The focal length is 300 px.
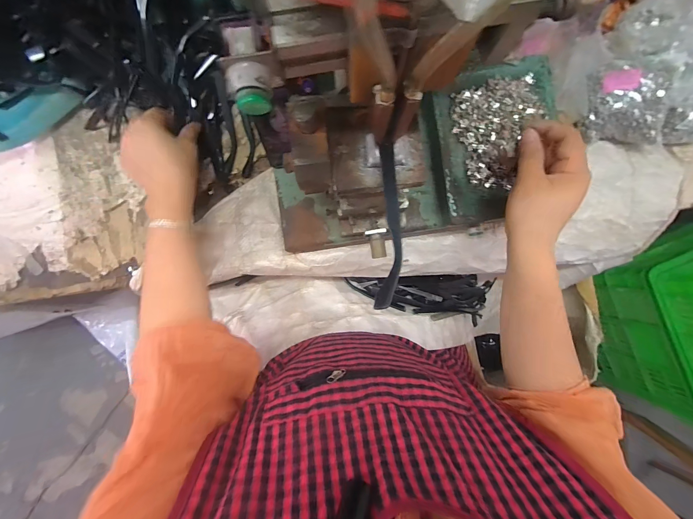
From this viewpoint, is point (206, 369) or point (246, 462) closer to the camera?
point (246, 462)

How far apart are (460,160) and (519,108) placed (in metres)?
0.107

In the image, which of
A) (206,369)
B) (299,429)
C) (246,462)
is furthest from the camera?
(206,369)

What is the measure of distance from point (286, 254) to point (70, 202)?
0.350 metres

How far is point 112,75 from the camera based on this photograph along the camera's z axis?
400 mm

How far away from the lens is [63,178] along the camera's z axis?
1.540 ft

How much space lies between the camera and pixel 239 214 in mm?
447

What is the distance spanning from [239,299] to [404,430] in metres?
0.427

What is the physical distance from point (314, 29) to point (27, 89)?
0.501m

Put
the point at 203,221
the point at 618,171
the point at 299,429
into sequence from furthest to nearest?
the point at 618,171
the point at 203,221
the point at 299,429

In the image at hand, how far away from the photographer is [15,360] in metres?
1.413

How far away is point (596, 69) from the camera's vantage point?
0.458 metres

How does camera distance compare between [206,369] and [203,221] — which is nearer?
[206,369]

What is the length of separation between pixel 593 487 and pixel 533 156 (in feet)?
0.968

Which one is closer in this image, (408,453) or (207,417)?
(408,453)

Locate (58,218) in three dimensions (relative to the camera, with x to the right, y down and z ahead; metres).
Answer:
(-0.448, -0.063, 0.465)

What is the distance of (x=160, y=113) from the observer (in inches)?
15.09

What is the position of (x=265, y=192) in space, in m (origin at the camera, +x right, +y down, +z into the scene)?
(-0.123, -0.102, 0.454)

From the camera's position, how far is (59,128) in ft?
1.550

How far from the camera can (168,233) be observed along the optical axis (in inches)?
13.97

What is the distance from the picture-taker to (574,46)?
44.9cm

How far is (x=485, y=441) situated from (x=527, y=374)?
0.413ft

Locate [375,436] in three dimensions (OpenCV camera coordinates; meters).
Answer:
(0.025, 0.154, 0.259)
